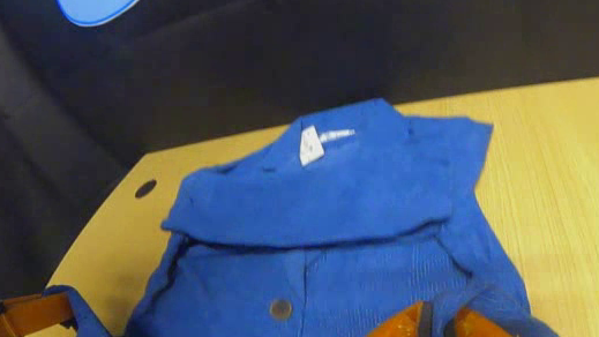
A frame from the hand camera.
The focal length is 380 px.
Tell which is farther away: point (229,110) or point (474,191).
Point (229,110), by depth.
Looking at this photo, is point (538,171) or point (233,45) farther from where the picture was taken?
Point (233,45) is further away.
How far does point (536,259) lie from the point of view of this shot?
About 0.235 m.
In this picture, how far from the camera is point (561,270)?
The camera is 0.214 m from point (561,270).
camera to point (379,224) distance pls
Roughly 0.327 m from the viewpoint.
